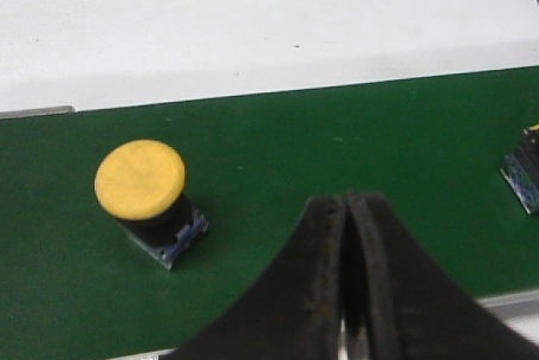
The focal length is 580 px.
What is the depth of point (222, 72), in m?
0.458
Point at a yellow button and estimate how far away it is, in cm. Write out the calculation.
Location: (141, 177)
Endpoints: (95, 180), (184, 180)
Apparent span = 184 - 95 = 89 px
Physical span ≈ 3.8 cm
Distance = focal length * physical span / apparent span = 580 * 3.8 / 89 = 24.8 cm
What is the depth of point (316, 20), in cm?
49.6
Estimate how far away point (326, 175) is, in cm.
34.5
